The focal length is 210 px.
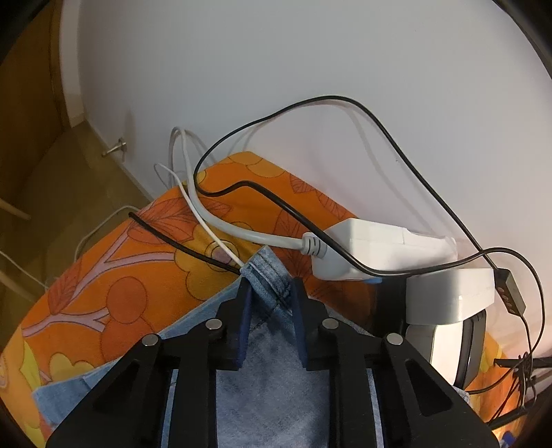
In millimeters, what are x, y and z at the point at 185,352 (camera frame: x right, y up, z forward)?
(-30, -43, 60)

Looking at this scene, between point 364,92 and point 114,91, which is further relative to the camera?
point 114,91

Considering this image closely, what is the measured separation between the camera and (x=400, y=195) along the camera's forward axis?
0.504ft

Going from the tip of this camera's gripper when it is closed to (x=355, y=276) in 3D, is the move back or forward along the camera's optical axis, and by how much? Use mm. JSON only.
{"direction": "back", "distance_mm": 25}

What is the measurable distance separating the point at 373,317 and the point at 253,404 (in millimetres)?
97

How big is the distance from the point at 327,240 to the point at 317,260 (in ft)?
0.104

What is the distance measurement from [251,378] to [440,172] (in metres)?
0.185

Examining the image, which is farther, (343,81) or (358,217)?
(358,217)

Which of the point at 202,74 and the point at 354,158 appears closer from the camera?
the point at 354,158

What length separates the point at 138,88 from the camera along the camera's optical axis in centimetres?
28.2

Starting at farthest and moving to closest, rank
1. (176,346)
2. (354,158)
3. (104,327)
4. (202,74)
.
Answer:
(202,74) → (354,158) → (104,327) → (176,346)

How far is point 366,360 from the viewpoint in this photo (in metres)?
0.062

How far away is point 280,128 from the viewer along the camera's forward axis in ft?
0.607

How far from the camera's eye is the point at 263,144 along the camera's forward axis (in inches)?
8.19

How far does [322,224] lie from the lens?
18.0cm

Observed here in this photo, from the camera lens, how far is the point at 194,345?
2.53 inches

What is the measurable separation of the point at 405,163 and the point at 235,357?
0.169m

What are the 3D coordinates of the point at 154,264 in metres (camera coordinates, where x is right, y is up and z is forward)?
(-0.079, -0.025, 0.126)

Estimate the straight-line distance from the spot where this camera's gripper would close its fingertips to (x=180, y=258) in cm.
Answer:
6.3

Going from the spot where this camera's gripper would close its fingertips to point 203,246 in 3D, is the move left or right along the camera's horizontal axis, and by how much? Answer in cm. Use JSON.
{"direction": "left", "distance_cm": 4.7}

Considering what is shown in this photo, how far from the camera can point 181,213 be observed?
155 mm

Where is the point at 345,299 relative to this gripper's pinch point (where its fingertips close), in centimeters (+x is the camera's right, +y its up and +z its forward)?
(5.3, -1.5, 0.6)

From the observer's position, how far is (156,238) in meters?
0.138

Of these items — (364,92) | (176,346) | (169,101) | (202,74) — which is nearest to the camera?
(176,346)

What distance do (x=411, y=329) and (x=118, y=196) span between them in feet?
2.363

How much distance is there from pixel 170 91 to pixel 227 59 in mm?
135

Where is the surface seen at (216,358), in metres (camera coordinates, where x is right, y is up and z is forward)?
(-0.019, -0.046, 0.063)
